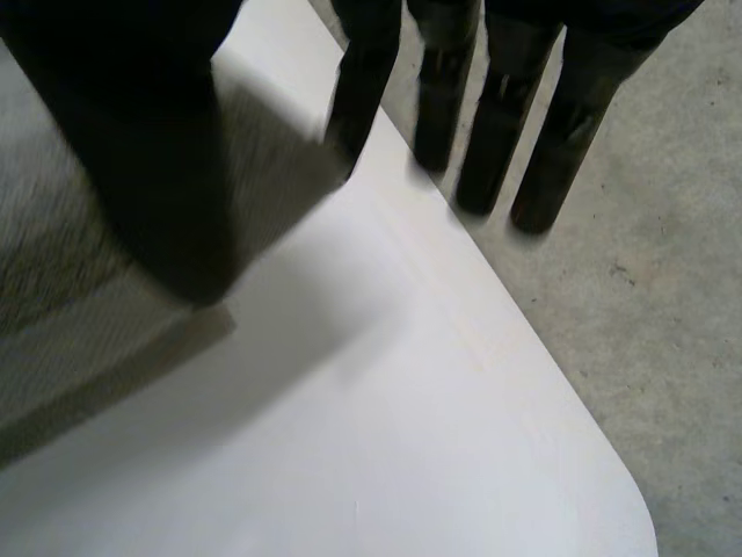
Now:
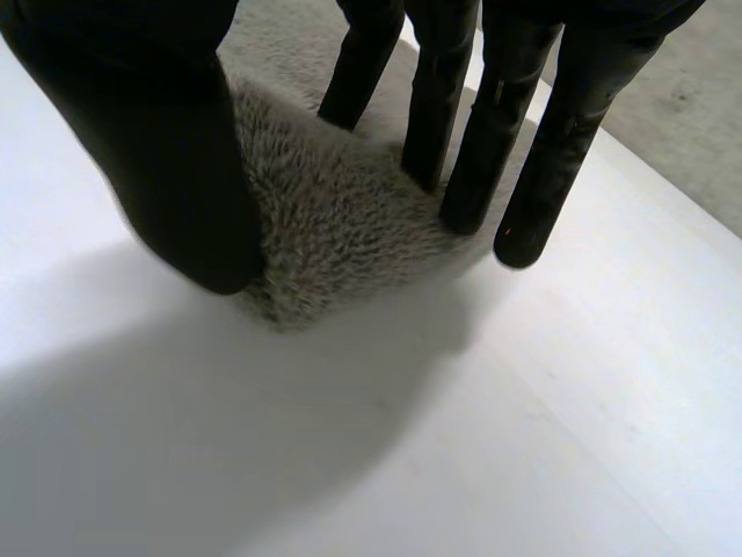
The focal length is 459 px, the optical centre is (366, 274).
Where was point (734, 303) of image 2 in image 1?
[457, 378]
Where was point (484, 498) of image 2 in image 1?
out of view
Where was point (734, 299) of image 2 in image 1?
[460, 373]
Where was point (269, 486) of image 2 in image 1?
out of view
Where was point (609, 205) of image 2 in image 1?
[346, 237]
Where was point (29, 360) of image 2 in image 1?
out of view
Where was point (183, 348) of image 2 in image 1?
out of view
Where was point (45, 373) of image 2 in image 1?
out of view
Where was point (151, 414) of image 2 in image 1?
out of view
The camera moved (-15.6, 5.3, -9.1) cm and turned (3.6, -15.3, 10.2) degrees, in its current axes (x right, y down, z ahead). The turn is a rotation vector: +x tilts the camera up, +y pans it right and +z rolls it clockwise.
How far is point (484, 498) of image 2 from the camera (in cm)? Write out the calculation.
Same point in image 1: out of view, so can't triangulate
Depth ≈ 22.5 cm
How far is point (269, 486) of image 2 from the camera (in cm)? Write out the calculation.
Same point in image 1: out of view, so can't triangulate
Depth ≈ 20.0 cm
